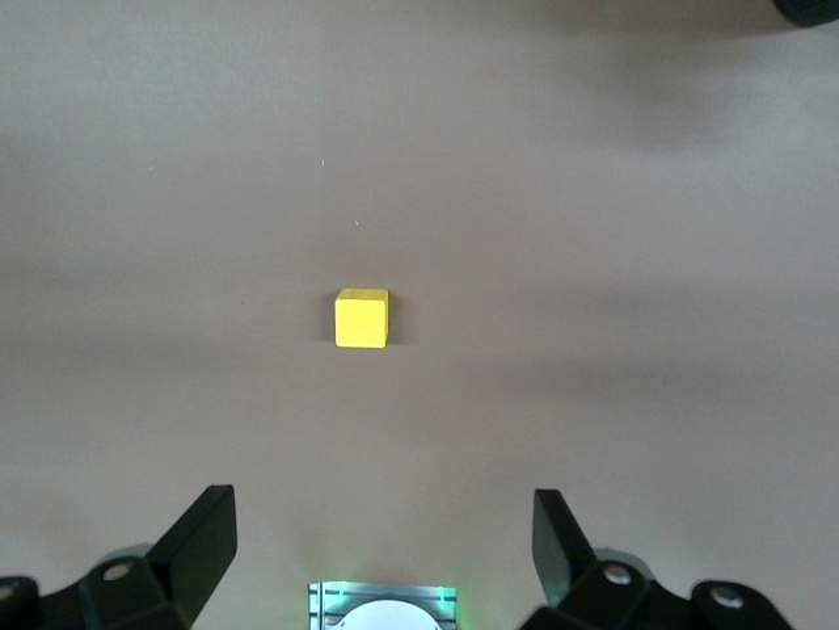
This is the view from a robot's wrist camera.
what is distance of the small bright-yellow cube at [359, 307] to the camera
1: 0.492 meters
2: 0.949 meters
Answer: 1
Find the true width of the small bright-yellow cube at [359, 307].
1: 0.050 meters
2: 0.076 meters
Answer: 1
